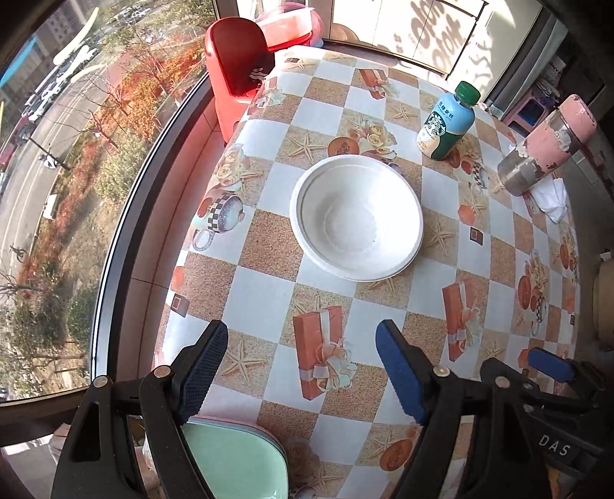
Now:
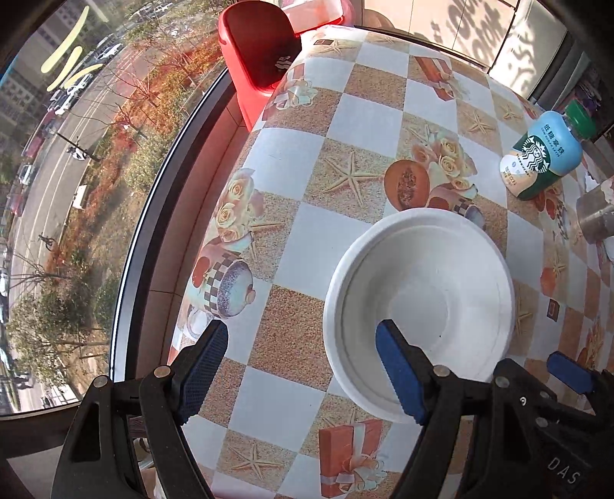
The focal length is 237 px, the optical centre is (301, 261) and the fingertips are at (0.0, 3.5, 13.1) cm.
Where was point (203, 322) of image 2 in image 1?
[206, 237]
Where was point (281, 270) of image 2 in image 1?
[261, 200]
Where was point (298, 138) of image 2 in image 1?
[272, 125]
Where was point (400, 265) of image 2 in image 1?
[338, 192]
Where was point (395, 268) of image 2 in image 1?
[335, 195]
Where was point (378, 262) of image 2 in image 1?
[321, 189]
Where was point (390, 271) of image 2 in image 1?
[331, 196]
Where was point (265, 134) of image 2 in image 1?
[250, 124]
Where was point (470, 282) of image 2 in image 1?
[388, 205]
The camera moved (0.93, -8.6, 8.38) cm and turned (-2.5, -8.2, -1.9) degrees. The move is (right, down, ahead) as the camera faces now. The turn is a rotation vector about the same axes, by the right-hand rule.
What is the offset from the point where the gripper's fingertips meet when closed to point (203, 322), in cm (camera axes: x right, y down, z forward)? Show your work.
Same point in image 1: (206, 237)
Lens distortion: small
Without the rotation = (206, 237) rotated by (2.5, 8.2, 1.9) degrees = (244, 225)
Shift in y = 225 − 322 = -97 px
Pixels from centre = 225 − 261 = -36 px
Depth = (focal length × move down − pixels from centre × move ahead) / shift = (237 × (-8.6) − (-36) × 8.38) / (-97) = (-2038.2 − (-301.68)) / (-97) = -1736.52 / (-97) = 17.9 cm
Right of the camera ≈ -8.1 cm
Down from the camera ≈ 5.0 cm
From the fingertips = (right, down, depth) − fingertips = (-8.1, 5.0, 17.9) − (0.0, 3.5, 13.1) = (-8.1, 1.5, 4.8) cm
Between the fingers? no
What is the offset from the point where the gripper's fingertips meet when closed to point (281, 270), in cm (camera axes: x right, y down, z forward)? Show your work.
Same point in image 1: (261, 200)
Lens distortion: small
Without the rotation = (261, 200) rotated by (2.5, 8.2, 1.9) degrees = (297, 189)
Shift in y = 189 − 270 = -81 px
Pixels from centre = 189 − 261 = -72 px
Depth = (focal length × move down − pixels from centre × move ahead) / shift = (237 × (-8.6) − (-72) × 8.38) / (-81) = (-2038.2 − (-603.36)) / (-81) = -1434.84 / (-81) = 17.7 cm
Right of the camera = (x − centre x) × depth / focal length = (281 − 301) × 17.7 / 237 = -1.5 cm
Down from the camera = (y − centre y) × depth / focal length = (270 − 261) × 17.7 / 237 = 0.7 cm
From the fingertips = (right, down, depth) − fingertips = (-1.5, 0.7, 17.7) − (0.0, 3.5, 13.1) = (-1.5, -2.8, 4.6) cm
Between the fingers? no
